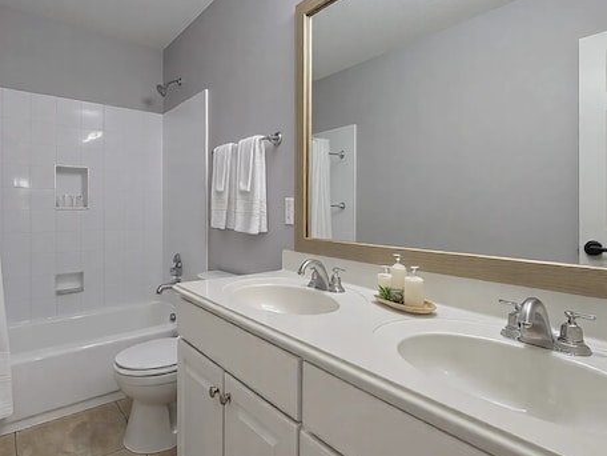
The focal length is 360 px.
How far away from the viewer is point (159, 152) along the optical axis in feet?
9.13

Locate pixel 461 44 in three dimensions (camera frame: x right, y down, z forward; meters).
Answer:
(0.45, -0.53, 1.06)

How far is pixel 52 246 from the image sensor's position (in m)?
2.34

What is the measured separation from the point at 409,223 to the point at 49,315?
7.94 ft

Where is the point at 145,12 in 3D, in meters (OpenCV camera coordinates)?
(-1.03, -1.40, 2.21)

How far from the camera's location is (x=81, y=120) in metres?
2.41

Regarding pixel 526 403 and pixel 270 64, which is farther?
pixel 270 64

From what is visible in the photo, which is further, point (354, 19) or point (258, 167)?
point (258, 167)

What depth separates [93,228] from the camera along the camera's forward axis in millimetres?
2512

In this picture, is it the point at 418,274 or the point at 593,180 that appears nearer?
the point at 593,180

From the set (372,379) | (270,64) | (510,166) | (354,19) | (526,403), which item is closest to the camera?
(372,379)

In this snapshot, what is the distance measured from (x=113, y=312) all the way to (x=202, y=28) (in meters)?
2.06

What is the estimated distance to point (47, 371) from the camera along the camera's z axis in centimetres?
184

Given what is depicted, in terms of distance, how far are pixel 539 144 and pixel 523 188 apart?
0.37ft

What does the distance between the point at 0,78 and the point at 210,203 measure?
1.58 m

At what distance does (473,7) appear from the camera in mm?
1037

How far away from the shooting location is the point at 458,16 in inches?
42.0

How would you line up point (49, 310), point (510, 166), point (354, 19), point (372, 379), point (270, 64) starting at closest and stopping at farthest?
point (372, 379) < point (510, 166) < point (354, 19) < point (270, 64) < point (49, 310)

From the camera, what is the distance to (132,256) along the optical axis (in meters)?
2.70

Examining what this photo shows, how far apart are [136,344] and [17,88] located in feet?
5.97

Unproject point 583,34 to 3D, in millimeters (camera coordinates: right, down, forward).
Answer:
(626, -440, 845)

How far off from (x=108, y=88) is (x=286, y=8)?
168cm

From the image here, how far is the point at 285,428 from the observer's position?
2.78ft
